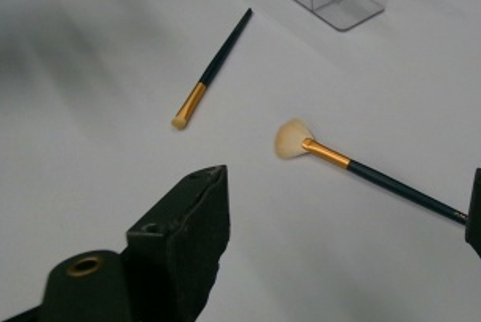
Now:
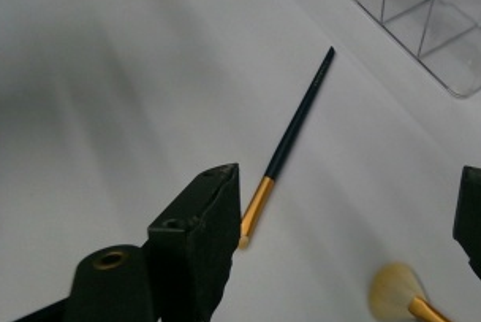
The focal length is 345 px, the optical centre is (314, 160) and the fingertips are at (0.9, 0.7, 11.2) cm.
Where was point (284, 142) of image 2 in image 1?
[214, 61]
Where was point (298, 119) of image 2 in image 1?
[225, 49]
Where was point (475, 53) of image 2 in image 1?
[353, 6]
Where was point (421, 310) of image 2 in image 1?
[311, 146]
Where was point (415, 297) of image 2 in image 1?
[306, 139]
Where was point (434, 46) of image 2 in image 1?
[323, 3]
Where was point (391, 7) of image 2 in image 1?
out of view
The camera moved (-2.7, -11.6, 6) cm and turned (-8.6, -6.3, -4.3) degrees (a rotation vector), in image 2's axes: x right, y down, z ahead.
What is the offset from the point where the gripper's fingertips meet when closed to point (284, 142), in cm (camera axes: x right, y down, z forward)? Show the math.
Match in image 1: (214, 61)
Lens distortion: small
Corrected for the turn = (214, 61) rotated by (8.6, 6.3, 4.3) degrees = (259, -1)
Parallax in y = -1 - 142 = -143 px
Pixels from centre = -1 - 160 = -161 px
Depth = (focal length * move down - pixels from centre * move ahead) / parallax = (345 * (-11.6) - (-161) * 6) / (-143) = (-4002 - (-966)) / (-143) = -3036 / (-143) = 21.2 cm
Right of the camera = (x - centre x) * depth / focal length = (284 - 314) * 21.2 / 345 = -1.8 cm
Down from the camera = (y - centre y) * depth / focal length = (142 - 160) * 21.2 / 345 = -1.1 cm
From the fingertips = (right, down, depth) - fingertips = (-1.8, -1.1, 21.2) - (0.9, 0.7, 11.2) = (-2.7, -1.8, 10.0) cm
Would closing now pinch that exact spot? no
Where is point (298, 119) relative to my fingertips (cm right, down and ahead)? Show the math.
Match in image 1: (225, 49)
Lens distortion: small
Corrected for the turn = (225, 49) rotated by (8.6, 6.3, 4.3) degrees = (271, -14)
Parallax in y = -14 - 119 = -133 px
Pixels from centre = -14 - 160 = -174 px
Depth = (focal length * move down - pixels from centre * move ahead) / parallax = (345 * (-11.6) - (-174) * 6) / (-133) = (-4002 - (-1044)) / (-133) = -2958 / (-133) = 22.2 cm
Right of the camera = (x - centre x) * depth / focal length = (298 - 314) * 22.2 / 345 = -1.0 cm
Down from the camera = (y - centre y) * depth / focal length = (119 - 160) * 22.2 / 345 = -2.6 cm
From the fingertips = (right, down, depth) - fingertips = (-1.0, -2.6, 22.2) - (0.9, 0.7, 11.2) = (-1.9, -3.3, 11.0) cm
Would closing now pinch that exact spot? no
